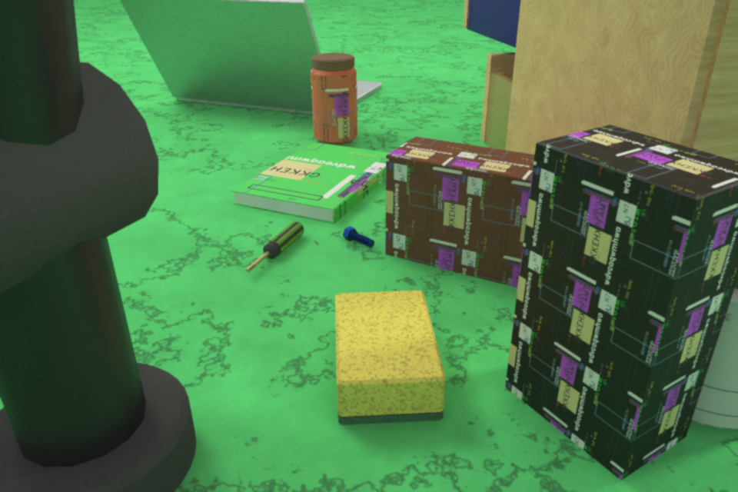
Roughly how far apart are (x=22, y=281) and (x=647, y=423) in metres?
0.316

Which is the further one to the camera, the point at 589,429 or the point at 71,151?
the point at 589,429

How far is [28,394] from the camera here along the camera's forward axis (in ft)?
0.922

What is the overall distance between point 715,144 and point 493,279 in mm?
197

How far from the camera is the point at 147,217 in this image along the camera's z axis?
25.56 inches

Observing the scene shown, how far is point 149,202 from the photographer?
29.5cm

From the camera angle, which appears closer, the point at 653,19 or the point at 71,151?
the point at 71,151

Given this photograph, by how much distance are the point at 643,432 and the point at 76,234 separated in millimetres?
301

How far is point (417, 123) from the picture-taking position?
0.960m

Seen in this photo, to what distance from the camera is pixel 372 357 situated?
379 millimetres

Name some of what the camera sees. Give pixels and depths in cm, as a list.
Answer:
- bolt (357, 237): 58.7 cm
- book (315, 182): 69.2 cm

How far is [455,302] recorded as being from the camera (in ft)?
1.632

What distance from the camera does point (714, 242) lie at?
0.919 feet

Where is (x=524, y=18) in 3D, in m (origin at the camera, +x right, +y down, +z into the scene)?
(0.160, -0.233, 0.614)

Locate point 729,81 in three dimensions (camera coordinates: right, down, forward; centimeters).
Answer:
(24.1, -11.0, 40.0)

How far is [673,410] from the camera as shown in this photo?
1.098 feet

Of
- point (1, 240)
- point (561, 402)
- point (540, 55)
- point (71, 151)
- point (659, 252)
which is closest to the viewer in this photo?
point (1, 240)

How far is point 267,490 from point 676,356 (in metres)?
0.230
